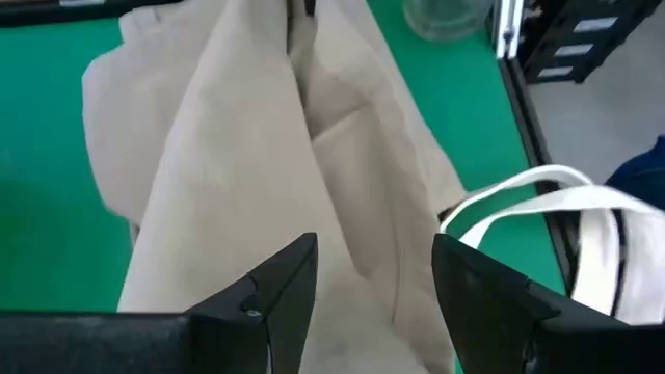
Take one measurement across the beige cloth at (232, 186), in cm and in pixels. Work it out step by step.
Physical size ≈ 28.8 cm
Endpoints: (98, 186), (459, 186)
Size in pixels = 459 - 98 = 361 px
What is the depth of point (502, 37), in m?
0.321
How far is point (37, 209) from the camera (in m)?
0.293
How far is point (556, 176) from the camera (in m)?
0.261
